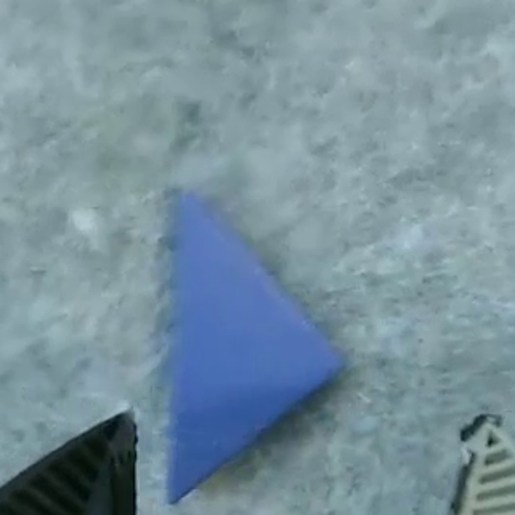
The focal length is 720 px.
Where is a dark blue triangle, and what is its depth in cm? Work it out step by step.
Position in the image: (235, 348)
Edges: (170, 346), (332, 347)
Size in pixels = √((332 − 170)² + (347 − 346)²) = 162 px
Real size ≈ 3.2 cm
Distance from the camera = focal length × real size ÷ size in pixels = 720 × 3.2 ÷ 162 = 14.2 cm
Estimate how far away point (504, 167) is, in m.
0.127
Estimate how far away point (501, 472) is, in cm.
10.3
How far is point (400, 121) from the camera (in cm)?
12.8
